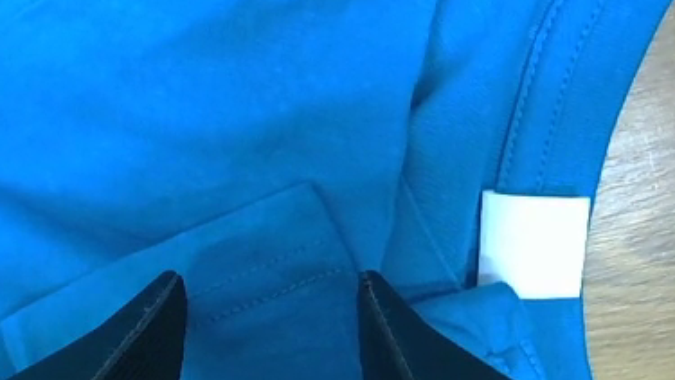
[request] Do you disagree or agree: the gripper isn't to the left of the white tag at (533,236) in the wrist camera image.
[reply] Disagree.
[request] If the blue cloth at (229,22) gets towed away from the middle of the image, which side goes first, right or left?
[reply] Left.
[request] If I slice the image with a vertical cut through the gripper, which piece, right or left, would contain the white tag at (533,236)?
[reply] Right.
